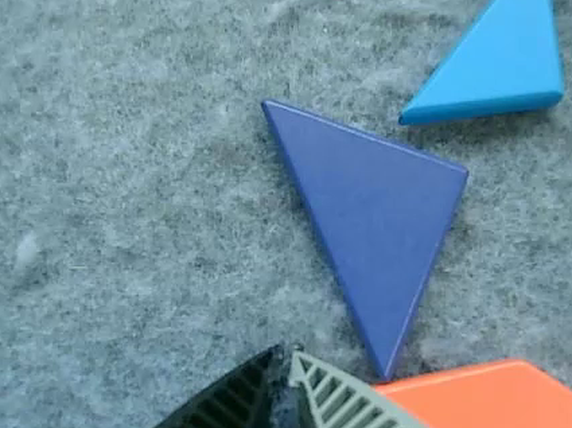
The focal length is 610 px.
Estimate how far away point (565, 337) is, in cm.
13.1
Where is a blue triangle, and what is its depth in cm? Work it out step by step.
Location: (502, 70)
Endpoints: (467, 32), (556, 103)
Apparent size = √((556 − 467)² + (103 − 32)²) = 114 px
True size ≈ 2.4 cm
Depth = focal length × true size / apparent size = 610 × 2.4 / 114 = 12.8 cm
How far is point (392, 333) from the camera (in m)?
0.125
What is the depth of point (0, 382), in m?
0.140
